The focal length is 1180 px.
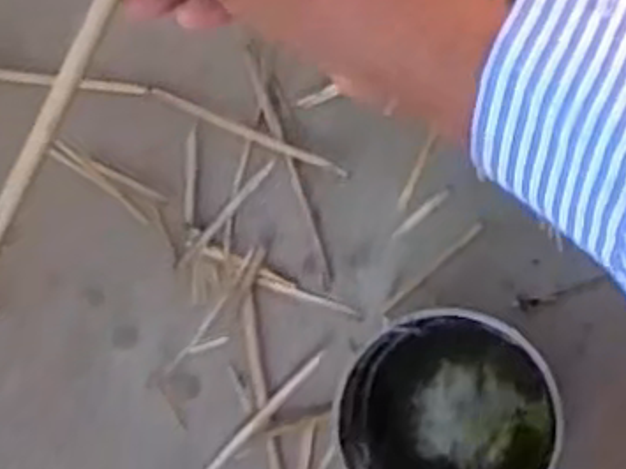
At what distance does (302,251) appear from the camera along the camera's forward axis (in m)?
0.934

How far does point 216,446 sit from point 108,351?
12.4 centimetres

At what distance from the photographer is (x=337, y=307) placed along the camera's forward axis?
3.033 feet

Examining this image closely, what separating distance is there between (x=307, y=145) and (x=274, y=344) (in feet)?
0.519

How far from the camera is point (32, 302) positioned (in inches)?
39.20

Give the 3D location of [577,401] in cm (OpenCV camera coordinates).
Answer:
(19.9, 12.6, 87.3)

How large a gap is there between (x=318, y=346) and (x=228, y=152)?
17.2 cm

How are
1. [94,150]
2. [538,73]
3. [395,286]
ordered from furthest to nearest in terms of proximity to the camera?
[94,150] > [395,286] > [538,73]

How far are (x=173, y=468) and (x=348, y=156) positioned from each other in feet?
0.933

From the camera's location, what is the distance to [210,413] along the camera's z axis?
95.1 cm

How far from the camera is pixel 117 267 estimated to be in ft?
3.212

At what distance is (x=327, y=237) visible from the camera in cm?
92.9

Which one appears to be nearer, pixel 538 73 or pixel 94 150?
pixel 538 73

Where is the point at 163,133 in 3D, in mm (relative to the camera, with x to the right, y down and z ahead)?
(-131, -90, 1076)

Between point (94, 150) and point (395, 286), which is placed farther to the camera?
point (94, 150)

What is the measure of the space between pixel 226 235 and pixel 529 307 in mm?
247

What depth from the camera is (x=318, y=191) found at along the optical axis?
36.59 inches

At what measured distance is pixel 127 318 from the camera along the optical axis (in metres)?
0.987

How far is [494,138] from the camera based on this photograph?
0.352 metres

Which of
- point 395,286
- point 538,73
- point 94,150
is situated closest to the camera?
point 538,73

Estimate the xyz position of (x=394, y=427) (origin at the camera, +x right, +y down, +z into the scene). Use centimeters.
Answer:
(6.1, 14.5, 88.6)

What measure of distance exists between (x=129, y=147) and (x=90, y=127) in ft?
0.116
